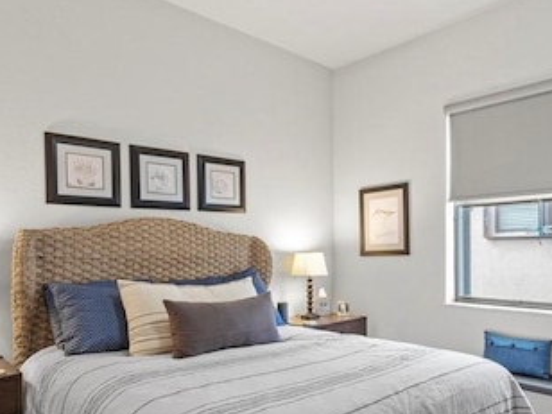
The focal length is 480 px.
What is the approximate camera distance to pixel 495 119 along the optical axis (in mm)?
3330

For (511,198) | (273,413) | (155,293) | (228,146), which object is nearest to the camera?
(273,413)

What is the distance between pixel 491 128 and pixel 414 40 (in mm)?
1044

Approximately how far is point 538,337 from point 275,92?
9.21 feet

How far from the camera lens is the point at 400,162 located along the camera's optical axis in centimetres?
396

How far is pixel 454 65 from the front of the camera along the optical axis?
3.61 meters

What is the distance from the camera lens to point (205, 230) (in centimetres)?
351

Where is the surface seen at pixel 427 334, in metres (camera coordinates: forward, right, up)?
(3.61, 1.21, -1.01)

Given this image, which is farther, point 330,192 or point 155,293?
point 330,192

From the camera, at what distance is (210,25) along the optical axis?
12.6 ft

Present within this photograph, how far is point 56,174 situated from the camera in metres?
3.06

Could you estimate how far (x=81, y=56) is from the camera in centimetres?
323

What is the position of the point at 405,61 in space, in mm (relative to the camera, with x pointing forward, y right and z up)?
(3986, 1086, 1167)

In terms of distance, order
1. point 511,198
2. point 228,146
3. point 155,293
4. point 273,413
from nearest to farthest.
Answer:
point 273,413 < point 155,293 < point 511,198 < point 228,146

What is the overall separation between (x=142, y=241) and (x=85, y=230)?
336 millimetres

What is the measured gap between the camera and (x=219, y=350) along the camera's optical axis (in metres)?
2.37

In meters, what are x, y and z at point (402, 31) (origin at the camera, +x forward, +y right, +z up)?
(3.82, 1.01, 1.35)

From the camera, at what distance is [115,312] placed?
263 centimetres

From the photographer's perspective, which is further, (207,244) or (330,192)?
(330,192)

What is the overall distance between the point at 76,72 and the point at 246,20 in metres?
1.30

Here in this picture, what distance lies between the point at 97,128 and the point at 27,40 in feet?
1.84

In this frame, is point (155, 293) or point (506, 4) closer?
point (155, 293)

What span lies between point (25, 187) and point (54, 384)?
129cm
